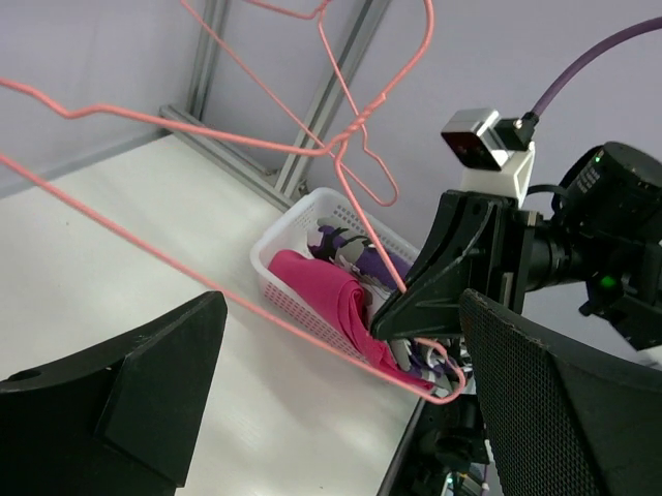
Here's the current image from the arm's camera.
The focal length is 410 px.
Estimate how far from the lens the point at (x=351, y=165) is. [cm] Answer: 77.1 centimetres or so.
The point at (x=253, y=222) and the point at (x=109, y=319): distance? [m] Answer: Close to 0.311 metres.
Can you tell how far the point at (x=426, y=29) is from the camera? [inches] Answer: 22.4 inches from the camera.
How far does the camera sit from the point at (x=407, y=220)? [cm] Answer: The depth is 77.9 centimetres.
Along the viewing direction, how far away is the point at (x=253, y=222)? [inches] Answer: That's 30.8 inches.
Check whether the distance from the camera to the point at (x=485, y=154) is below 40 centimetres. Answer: Yes
